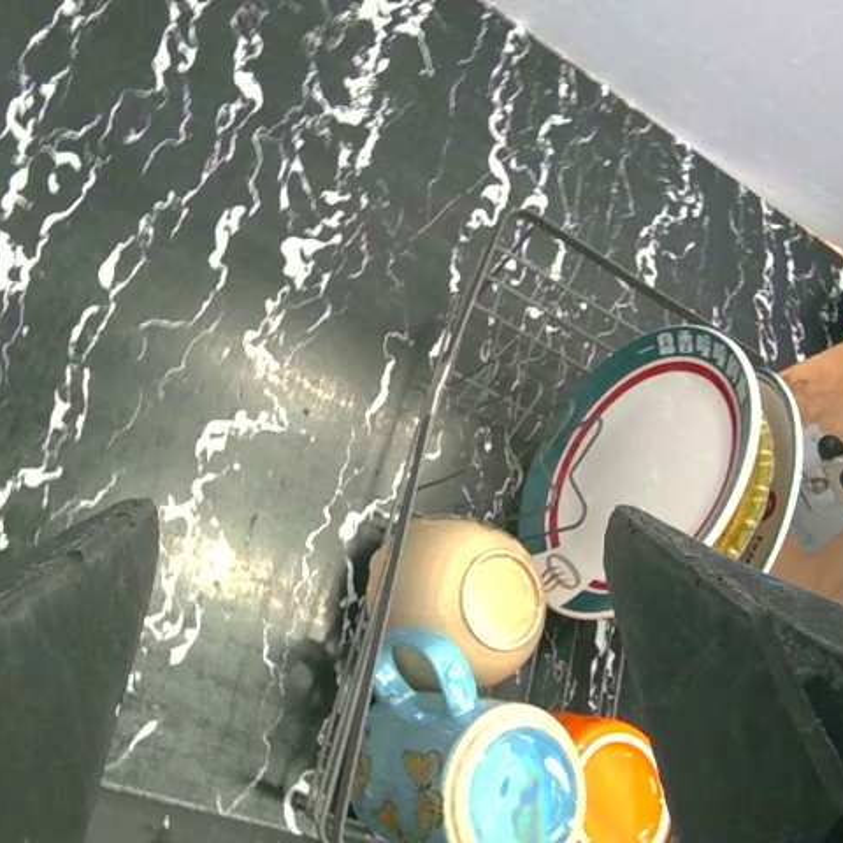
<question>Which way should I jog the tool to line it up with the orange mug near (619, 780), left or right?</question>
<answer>right</answer>
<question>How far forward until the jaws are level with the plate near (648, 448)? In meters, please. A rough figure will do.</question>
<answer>0.21 m</answer>
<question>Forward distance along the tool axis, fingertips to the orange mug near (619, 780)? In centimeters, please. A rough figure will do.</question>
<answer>4 cm</answer>
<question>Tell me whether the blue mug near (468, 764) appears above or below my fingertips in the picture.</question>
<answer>below</answer>
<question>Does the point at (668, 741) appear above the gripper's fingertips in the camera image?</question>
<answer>no</answer>
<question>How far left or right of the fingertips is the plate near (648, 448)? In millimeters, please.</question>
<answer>right 165 mm</answer>
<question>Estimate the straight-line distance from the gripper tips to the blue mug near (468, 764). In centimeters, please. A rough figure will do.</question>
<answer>25 cm</answer>
